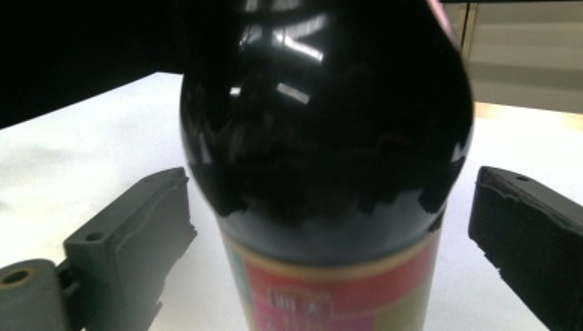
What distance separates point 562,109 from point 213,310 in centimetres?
157.6

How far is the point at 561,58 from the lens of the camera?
1.184 meters

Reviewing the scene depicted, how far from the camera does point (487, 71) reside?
1.325m

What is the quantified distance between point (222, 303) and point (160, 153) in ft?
0.778

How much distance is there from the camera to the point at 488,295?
0.200 meters

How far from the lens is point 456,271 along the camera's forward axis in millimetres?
217

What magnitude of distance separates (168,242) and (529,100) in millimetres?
1610

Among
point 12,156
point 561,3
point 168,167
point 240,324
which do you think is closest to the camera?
point 240,324

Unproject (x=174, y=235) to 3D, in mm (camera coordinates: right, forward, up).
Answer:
(-28, 80, -17)

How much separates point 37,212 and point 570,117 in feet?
2.059

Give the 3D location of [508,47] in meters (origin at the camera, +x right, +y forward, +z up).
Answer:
(0.848, 1.247, 0.461)

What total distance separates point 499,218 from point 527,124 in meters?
0.410

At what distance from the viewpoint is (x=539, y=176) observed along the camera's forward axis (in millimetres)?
291

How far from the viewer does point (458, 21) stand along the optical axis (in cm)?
128.6

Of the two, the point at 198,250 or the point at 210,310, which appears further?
the point at 198,250

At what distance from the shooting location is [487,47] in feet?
4.199

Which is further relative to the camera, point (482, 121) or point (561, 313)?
point (482, 121)

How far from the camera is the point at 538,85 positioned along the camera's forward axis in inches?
49.68

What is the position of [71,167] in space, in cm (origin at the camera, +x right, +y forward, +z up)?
(-25.9, 39.0, -0.2)

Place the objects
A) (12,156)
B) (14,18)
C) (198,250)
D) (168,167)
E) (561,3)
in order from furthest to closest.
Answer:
(561,3)
(14,18)
(12,156)
(168,167)
(198,250)

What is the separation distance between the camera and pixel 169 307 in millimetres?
217

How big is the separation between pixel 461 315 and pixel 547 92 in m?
1.457

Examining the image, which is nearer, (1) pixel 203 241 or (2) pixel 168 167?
(1) pixel 203 241
